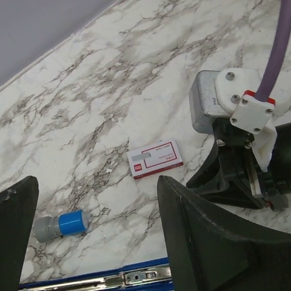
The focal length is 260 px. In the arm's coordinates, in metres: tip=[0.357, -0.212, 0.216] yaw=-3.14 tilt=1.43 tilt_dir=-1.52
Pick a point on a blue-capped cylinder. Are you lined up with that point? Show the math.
Blue-capped cylinder: pixel (60, 225)
Where the gripper would land if lowered vertically: (154, 247)
Error right in the picture ≈ -0.112 m
Error up in the picture ≈ 0.028 m
Picture right, in the arm's axes = (cos(yaw), sin(yaw)) = (cos(-3.14), sin(-3.14)) = (-1.000, -0.002)
Picture up, in the arm's axes = (-sin(yaw), cos(yaw)) = (0.002, -1.000)
Move = error right × picture right + error up × picture up = -0.112 × (-1.000, -0.002) + 0.028 × (0.002, -1.000) = (0.112, -0.028) m
Goal = tip + move = (0.357, -0.212) + (0.112, -0.028) = (0.469, -0.240) m
Length of the move = √(0.112² + (-0.028)²) = 0.115 m
Lined up (within 0.02 m)? 0.115 ≥ 0.02, so no
